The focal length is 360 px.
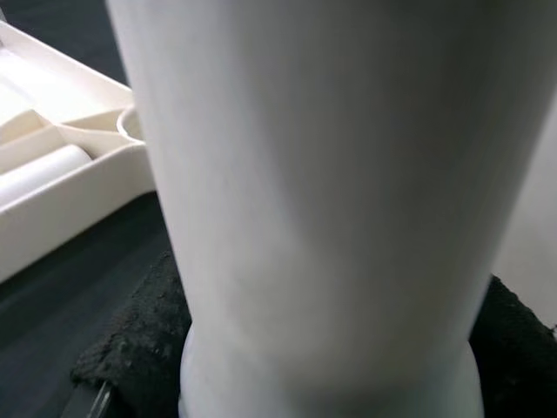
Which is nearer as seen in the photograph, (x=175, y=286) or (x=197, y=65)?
(x=197, y=65)

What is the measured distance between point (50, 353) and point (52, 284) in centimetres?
3.3

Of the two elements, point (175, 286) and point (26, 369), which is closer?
point (175, 286)

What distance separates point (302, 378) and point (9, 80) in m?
0.314

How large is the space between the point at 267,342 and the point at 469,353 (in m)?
0.040

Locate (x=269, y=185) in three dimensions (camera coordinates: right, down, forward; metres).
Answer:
(-0.002, -0.003, 0.049)

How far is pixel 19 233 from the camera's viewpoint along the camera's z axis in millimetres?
155

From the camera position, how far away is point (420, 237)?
5.4cm

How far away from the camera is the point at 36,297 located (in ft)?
0.482

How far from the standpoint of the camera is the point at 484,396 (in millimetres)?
64

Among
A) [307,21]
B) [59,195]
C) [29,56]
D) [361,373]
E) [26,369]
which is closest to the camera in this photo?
[307,21]

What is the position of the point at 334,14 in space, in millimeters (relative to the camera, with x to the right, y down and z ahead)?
(6, -22, 40)

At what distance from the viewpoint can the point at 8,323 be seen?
137 millimetres

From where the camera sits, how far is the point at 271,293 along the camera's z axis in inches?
2.22

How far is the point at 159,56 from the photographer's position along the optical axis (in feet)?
0.159

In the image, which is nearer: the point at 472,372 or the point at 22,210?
the point at 472,372

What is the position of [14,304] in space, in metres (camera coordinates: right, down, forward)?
(-0.110, 0.040, 0.144)

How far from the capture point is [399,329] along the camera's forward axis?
2.35 inches

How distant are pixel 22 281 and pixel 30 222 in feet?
0.086

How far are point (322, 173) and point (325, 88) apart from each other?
11 millimetres

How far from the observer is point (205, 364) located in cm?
6.2

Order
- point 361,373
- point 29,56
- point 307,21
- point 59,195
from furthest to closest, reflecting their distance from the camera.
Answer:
point 29,56 → point 59,195 → point 361,373 → point 307,21

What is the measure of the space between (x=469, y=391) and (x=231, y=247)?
51 mm
